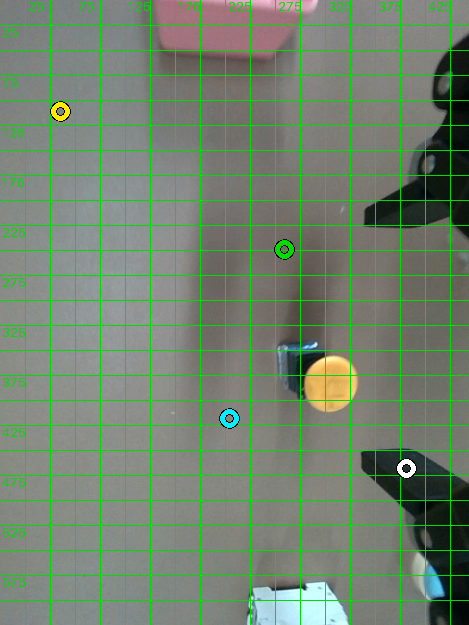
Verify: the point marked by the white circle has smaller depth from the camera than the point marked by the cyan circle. yes
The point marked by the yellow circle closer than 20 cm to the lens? no
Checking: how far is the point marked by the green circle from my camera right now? 33 cm
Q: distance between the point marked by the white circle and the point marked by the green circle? 22 cm
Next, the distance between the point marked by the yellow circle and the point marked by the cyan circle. 28 cm
